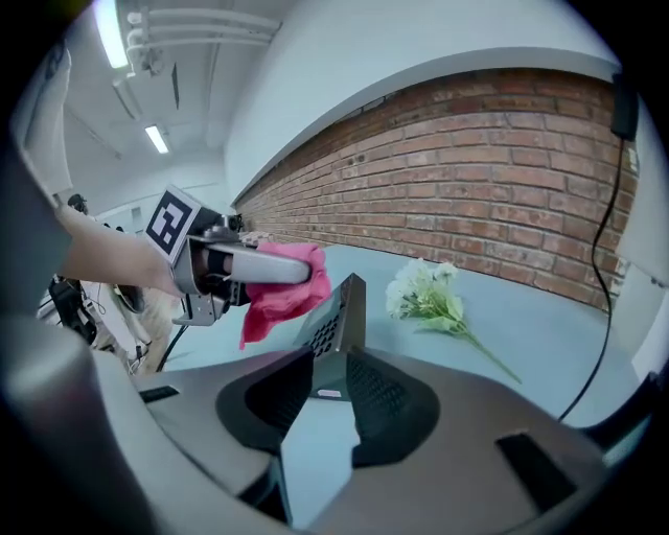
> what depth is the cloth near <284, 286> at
5.9 in
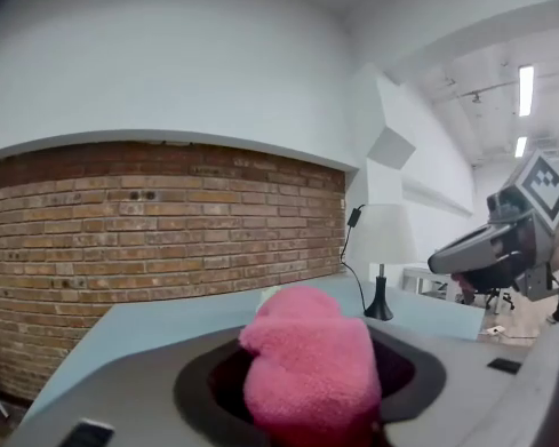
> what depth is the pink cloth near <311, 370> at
2.1 in
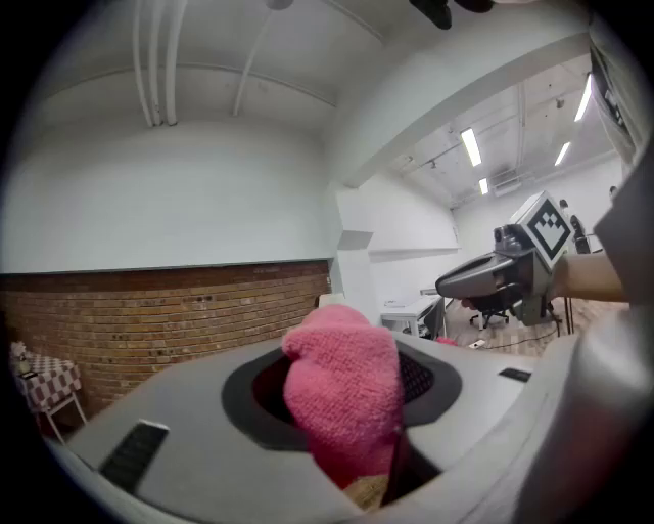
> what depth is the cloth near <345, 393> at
2.2 in
